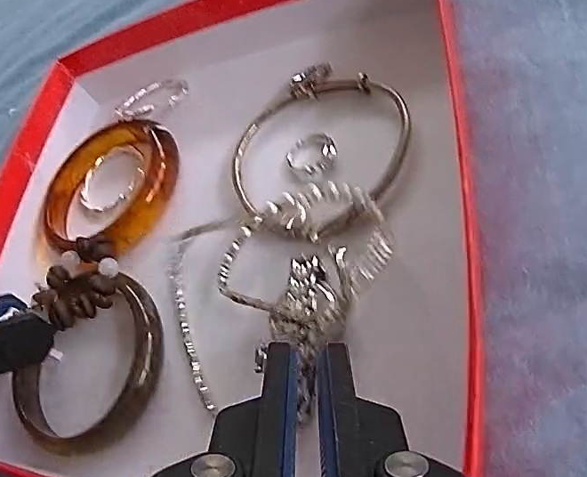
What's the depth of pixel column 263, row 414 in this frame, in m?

0.095

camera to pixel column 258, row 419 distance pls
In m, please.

0.094

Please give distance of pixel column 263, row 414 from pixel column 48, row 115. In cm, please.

22.5

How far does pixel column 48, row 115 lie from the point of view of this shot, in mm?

259

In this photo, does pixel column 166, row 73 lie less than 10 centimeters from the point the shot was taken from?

No.

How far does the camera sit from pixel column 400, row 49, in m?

0.202

